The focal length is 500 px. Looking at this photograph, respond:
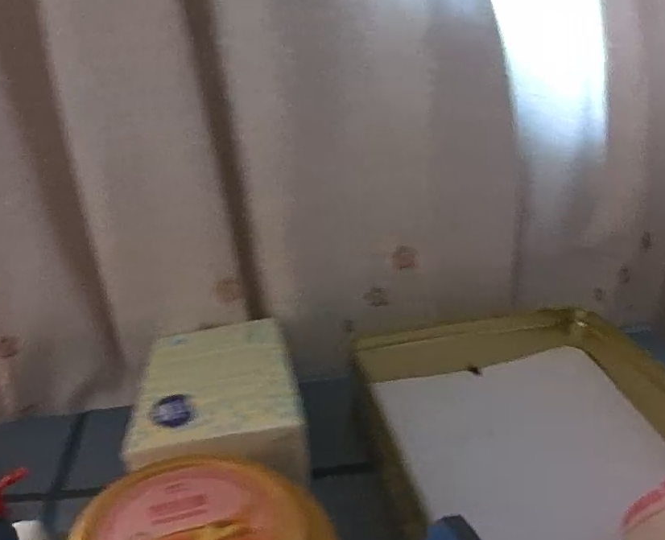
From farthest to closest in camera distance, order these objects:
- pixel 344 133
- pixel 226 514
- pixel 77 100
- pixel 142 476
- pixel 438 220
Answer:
1. pixel 438 220
2. pixel 344 133
3. pixel 77 100
4. pixel 142 476
5. pixel 226 514

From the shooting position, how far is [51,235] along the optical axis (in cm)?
29.1

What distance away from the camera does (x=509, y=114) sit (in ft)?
1.059

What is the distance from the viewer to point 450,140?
1.057ft

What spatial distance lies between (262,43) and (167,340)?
0.698 feet

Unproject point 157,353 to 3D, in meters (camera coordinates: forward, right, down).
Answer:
(0.316, -0.118, 0.055)

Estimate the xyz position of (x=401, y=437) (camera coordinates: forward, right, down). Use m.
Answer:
(0.285, 0.044, 0.098)

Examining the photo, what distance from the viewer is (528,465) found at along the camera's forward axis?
25.4 cm

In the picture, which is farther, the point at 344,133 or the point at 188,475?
the point at 344,133

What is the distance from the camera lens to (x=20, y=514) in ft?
0.751

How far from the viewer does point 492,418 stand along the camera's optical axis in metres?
0.297

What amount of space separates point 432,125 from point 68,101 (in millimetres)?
228

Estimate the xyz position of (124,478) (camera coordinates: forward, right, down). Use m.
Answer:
(0.195, -0.093, 0.093)

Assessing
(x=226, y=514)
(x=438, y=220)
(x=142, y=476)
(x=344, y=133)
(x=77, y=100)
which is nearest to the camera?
(x=226, y=514)

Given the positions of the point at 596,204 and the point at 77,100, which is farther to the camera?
the point at 596,204

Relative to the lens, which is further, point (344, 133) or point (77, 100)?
point (344, 133)

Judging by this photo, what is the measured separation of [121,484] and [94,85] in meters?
0.229

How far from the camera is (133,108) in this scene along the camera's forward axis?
27.3 centimetres

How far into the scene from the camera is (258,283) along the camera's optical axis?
352 millimetres

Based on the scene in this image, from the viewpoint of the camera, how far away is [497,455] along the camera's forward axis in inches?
10.45

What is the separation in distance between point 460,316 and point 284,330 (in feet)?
0.455

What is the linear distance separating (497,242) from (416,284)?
70 millimetres

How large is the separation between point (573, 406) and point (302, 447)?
191 millimetres
